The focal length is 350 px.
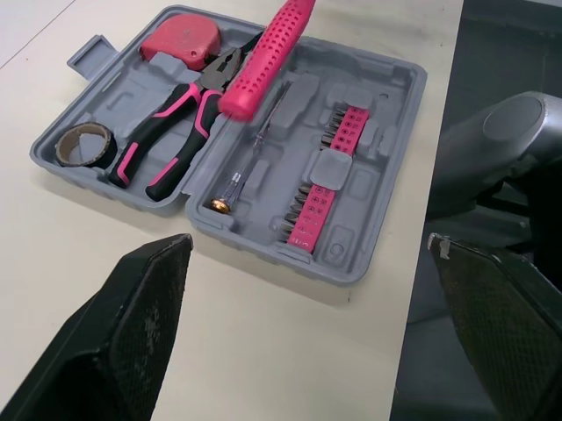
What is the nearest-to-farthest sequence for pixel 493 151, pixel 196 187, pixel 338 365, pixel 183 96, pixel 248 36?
pixel 338 365 → pixel 196 187 → pixel 183 96 → pixel 248 36 → pixel 493 151

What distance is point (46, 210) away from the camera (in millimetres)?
234

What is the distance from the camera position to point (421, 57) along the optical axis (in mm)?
311

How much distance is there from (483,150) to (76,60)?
392 millimetres

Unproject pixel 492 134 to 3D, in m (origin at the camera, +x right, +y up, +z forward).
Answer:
(0.219, 0.082, 0.363)

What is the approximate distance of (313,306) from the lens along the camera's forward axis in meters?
0.205

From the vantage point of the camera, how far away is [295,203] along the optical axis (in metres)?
0.227

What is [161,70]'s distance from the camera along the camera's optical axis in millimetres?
286

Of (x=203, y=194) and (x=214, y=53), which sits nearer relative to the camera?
(x=203, y=194)

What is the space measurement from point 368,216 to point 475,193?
0.249 m

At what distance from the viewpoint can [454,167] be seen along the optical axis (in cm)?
40.0

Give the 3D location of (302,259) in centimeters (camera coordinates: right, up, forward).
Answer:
(1.0, -2.7, 19.7)

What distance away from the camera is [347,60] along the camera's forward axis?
0.941 feet

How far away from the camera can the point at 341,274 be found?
0.643 ft

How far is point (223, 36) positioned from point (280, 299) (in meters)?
0.241

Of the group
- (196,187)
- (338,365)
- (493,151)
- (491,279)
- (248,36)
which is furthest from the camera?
(493,151)

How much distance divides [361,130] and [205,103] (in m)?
0.118

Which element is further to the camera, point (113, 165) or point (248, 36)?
point (248, 36)

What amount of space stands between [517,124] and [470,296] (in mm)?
343

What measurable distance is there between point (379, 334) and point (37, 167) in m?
0.263

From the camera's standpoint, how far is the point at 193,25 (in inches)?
11.96

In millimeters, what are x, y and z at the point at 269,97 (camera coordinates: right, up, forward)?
(-12, 88, 266)

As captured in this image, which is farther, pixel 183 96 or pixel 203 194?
pixel 183 96
